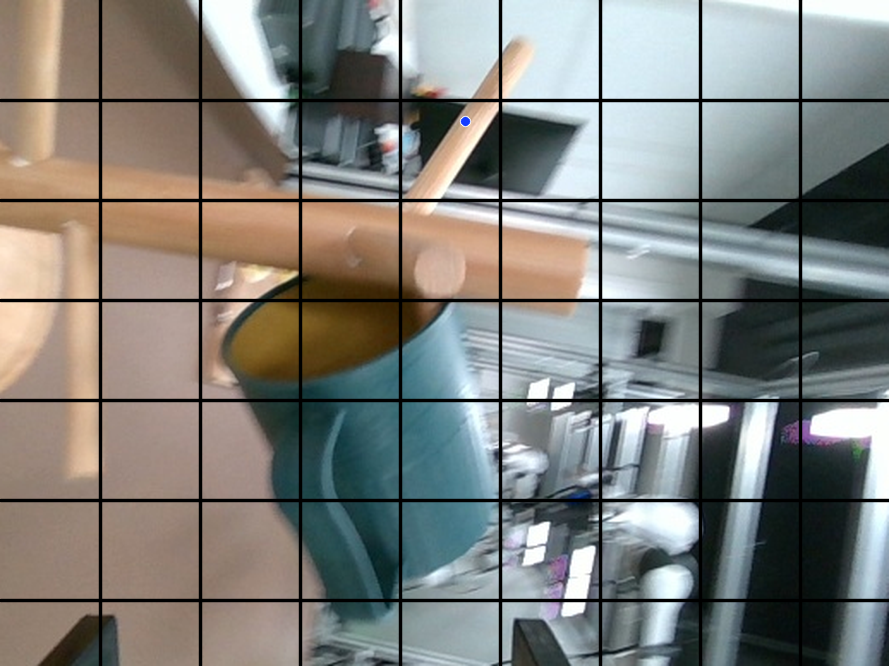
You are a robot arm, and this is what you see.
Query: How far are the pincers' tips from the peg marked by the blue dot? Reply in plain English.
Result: About 16.0 cm from the peg marked by the blue dot.
